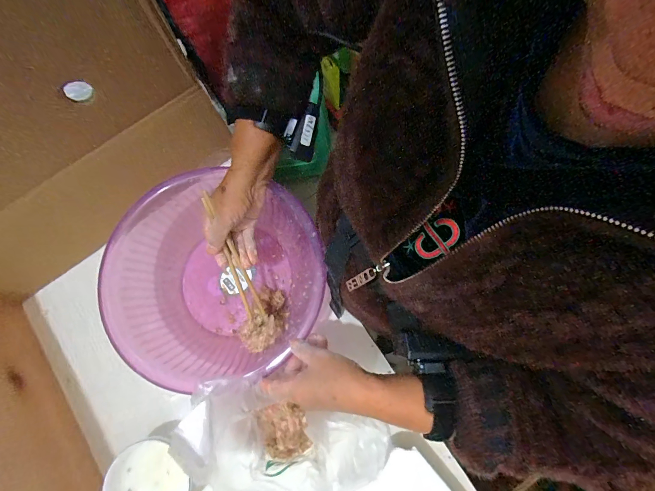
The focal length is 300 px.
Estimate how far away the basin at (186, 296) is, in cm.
47.8
